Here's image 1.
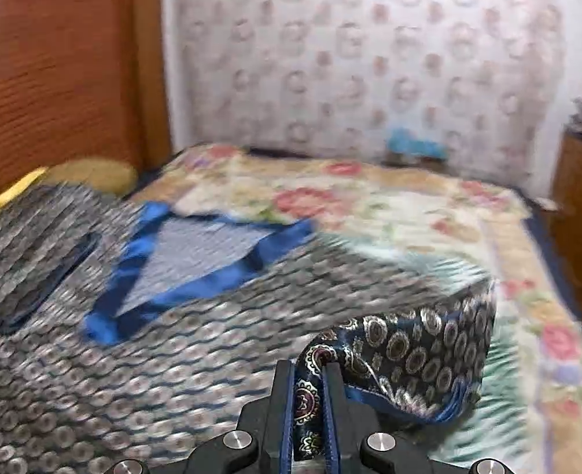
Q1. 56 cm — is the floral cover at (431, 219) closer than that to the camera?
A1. No

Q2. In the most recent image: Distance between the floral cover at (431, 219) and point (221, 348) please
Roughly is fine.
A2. ~93 cm

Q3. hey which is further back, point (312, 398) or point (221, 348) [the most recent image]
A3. Point (221, 348)

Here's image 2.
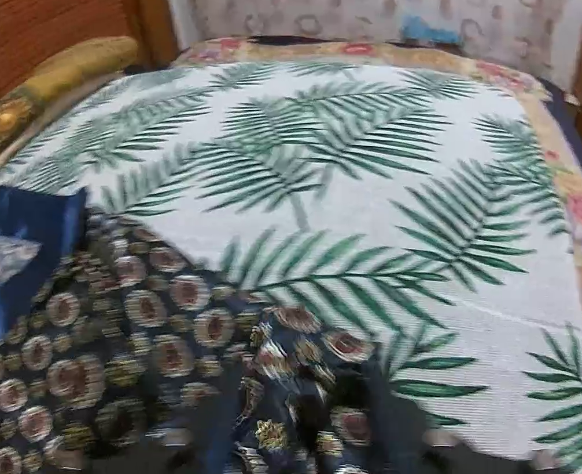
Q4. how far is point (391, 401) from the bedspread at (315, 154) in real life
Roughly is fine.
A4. ~17 cm

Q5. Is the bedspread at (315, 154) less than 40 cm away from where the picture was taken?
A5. Yes

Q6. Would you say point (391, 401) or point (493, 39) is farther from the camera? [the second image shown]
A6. Point (493, 39)

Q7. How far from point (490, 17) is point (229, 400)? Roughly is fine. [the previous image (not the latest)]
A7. ~209 cm

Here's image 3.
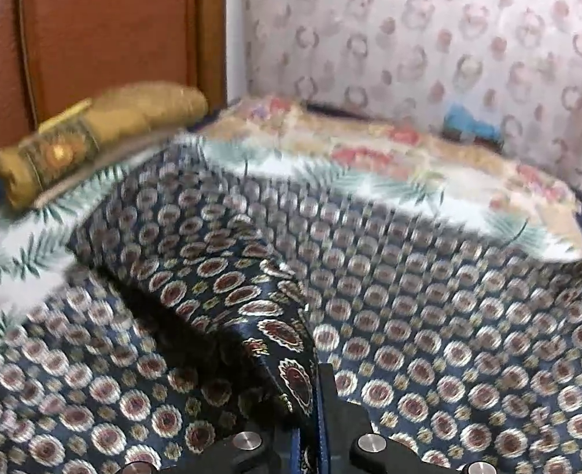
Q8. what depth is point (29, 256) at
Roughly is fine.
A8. ~26 cm

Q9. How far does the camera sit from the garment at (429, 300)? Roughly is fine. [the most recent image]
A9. ~22 cm

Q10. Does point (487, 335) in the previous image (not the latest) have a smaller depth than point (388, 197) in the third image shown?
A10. Yes

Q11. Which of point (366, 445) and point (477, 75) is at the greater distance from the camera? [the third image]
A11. Point (477, 75)

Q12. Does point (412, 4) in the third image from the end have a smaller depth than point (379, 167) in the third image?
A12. No

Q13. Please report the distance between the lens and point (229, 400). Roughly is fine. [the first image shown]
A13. ~23 cm

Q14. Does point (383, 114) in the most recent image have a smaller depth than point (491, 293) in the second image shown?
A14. No

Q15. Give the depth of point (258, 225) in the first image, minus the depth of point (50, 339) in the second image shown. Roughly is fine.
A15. 31 cm

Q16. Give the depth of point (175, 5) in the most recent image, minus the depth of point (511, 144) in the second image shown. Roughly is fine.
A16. 86 cm

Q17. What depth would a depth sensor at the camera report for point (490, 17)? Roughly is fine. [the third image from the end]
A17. ~143 cm

